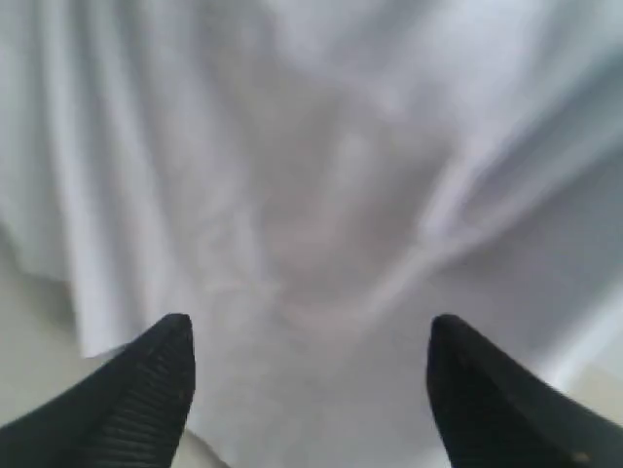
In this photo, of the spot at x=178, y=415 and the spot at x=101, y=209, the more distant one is the spot at x=101, y=209.
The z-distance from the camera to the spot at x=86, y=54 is 0.233 meters.
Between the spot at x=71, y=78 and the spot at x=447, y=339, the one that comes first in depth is the spot at x=447, y=339.
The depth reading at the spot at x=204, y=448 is 0.370 meters.
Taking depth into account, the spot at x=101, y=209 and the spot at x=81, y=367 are 0.204 meters apart.
